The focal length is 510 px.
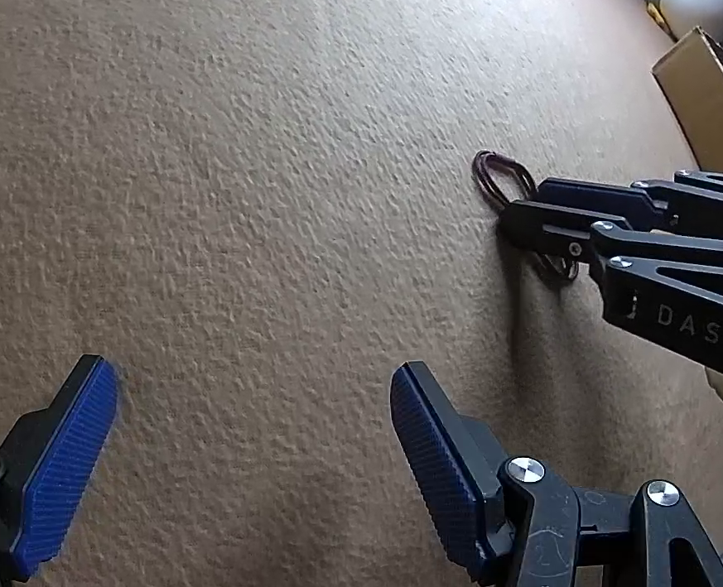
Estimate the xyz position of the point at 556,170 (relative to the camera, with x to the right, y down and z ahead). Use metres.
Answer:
(0.097, -0.056, 0.230)

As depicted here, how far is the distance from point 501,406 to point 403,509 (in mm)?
50

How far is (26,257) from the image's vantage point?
112 mm

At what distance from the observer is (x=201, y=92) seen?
0.153 meters

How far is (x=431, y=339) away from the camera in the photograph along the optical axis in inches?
6.42

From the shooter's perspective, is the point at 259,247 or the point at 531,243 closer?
the point at 259,247

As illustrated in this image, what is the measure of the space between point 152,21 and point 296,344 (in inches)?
4.91

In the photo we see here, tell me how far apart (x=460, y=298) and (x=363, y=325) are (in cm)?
4.1

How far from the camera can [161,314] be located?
0.126 meters

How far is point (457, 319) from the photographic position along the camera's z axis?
0.171 metres

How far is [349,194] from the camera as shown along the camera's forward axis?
16.6cm

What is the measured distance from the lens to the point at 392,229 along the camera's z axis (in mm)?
170

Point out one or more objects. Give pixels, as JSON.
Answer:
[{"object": "cardboard box", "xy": [701, 96]}]

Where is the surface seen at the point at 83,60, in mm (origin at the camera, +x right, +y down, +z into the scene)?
(-89, -76, 136)

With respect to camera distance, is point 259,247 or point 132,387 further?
point 259,247

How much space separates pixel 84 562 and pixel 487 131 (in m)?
0.216

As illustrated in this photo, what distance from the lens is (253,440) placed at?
127 millimetres

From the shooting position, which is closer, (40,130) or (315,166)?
(40,130)
